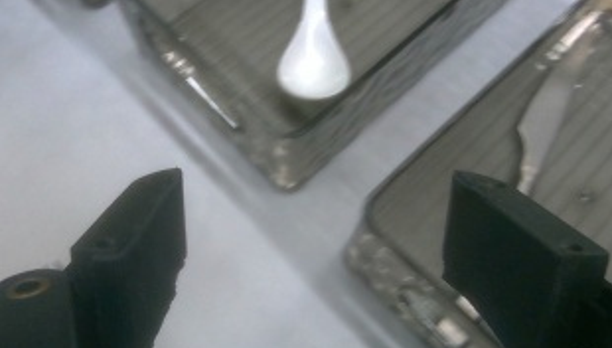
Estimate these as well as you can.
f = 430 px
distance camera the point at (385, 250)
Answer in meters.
Maybe 0.165 m.
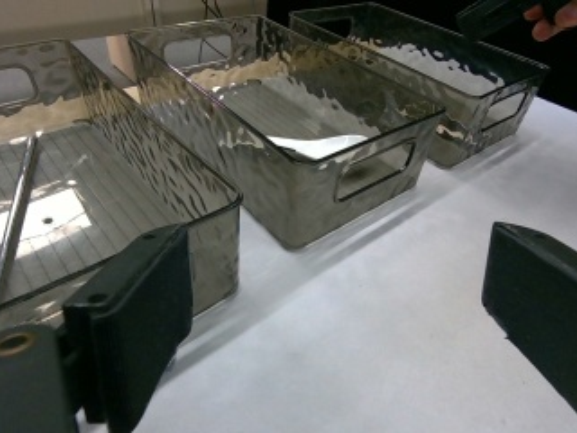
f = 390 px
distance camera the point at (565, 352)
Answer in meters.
Maybe 0.072 m.
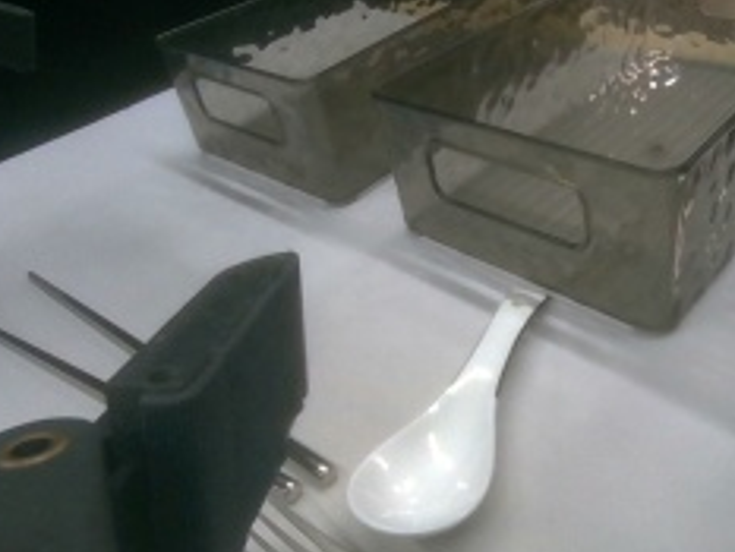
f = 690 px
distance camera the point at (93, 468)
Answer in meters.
Maybe 0.067 m.
